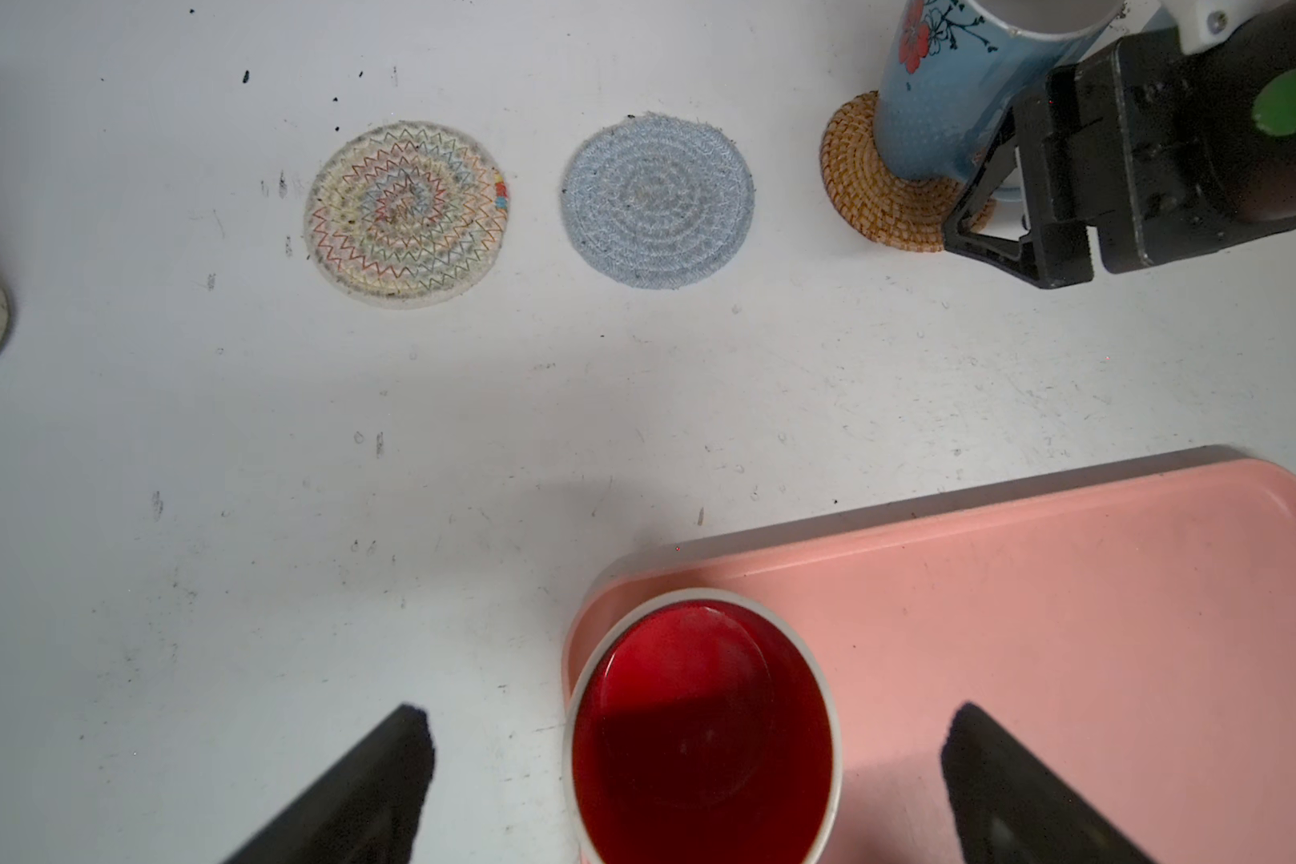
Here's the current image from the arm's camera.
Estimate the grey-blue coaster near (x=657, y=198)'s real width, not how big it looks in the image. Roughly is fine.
11 cm
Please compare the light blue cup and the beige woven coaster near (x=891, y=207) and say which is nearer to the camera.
the light blue cup
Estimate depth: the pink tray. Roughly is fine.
26 cm
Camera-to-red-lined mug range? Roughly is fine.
23 cm
